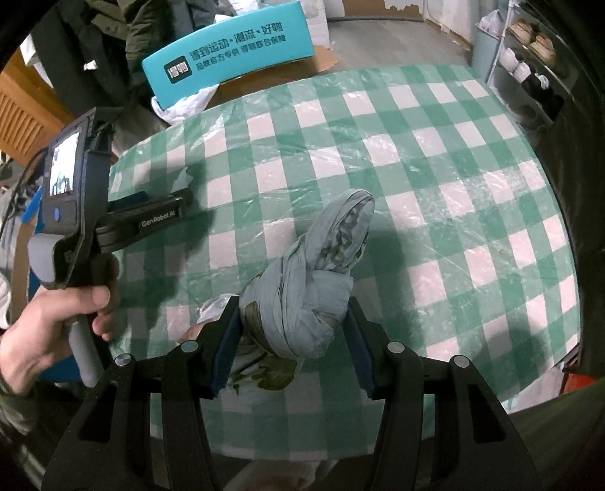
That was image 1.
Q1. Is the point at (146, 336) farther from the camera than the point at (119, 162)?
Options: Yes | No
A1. No

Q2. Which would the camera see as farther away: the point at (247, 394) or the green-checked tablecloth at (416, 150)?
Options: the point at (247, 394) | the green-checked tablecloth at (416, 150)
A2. the green-checked tablecloth at (416, 150)

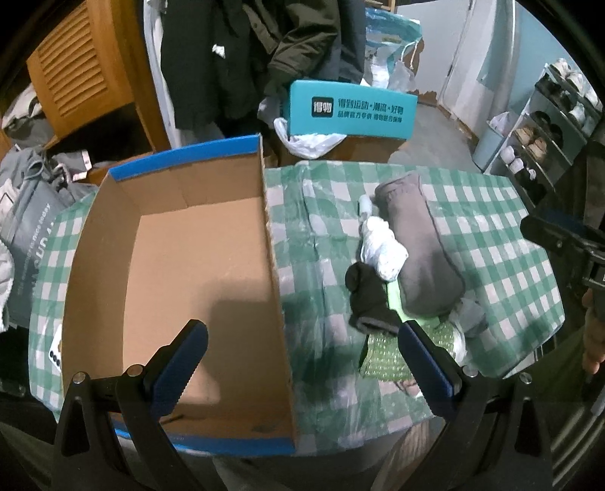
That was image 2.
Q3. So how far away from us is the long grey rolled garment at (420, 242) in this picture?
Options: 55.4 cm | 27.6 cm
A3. 27.6 cm

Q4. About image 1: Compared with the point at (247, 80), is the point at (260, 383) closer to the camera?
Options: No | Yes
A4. Yes

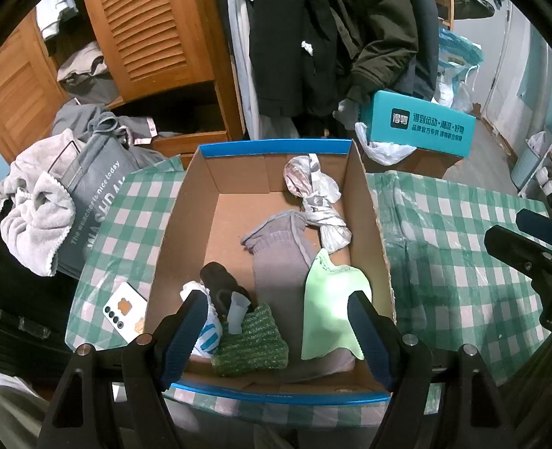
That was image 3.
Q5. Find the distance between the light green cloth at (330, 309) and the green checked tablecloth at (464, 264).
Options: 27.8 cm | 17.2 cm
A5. 27.8 cm

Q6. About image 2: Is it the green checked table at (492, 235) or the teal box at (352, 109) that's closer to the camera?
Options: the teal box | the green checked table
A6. the green checked table

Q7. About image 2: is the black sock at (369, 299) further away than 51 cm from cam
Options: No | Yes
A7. No

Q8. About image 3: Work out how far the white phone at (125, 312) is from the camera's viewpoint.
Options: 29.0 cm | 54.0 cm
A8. 29.0 cm

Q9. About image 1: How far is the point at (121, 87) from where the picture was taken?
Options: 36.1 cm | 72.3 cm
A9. 36.1 cm

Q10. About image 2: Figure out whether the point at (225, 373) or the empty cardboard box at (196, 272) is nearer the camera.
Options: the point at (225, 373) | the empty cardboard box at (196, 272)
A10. the point at (225, 373)

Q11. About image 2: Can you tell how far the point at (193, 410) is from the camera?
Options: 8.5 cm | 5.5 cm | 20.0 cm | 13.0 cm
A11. 20.0 cm

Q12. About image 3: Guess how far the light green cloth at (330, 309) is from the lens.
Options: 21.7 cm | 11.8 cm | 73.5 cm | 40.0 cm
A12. 21.7 cm

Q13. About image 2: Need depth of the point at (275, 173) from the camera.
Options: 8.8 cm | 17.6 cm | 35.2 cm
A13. 35.2 cm

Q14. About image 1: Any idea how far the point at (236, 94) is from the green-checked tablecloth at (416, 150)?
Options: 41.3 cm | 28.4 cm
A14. 41.3 cm

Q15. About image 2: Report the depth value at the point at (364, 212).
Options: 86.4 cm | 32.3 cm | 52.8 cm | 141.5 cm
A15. 32.3 cm

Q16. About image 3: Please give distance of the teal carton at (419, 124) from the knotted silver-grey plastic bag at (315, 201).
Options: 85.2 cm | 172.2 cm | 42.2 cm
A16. 42.2 cm

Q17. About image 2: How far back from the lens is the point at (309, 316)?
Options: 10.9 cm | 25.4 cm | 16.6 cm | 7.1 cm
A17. 25.4 cm

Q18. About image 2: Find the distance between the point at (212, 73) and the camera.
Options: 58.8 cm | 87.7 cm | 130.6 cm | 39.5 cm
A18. 39.5 cm

